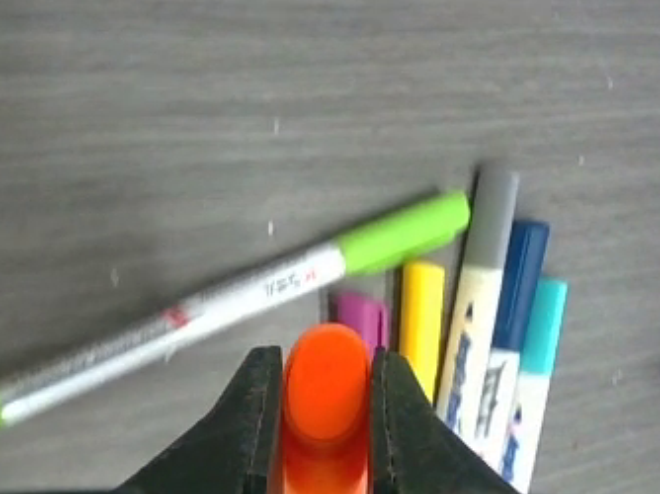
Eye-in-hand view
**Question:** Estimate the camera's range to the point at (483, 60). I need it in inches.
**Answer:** Somewhere near 9.2 inches.

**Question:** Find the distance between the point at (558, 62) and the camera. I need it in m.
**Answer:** 0.245 metres from the camera.

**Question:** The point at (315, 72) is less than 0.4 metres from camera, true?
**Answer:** yes

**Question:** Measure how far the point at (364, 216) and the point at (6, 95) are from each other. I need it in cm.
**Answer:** 9.8 centimetres or so.

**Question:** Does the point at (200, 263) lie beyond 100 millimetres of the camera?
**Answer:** yes

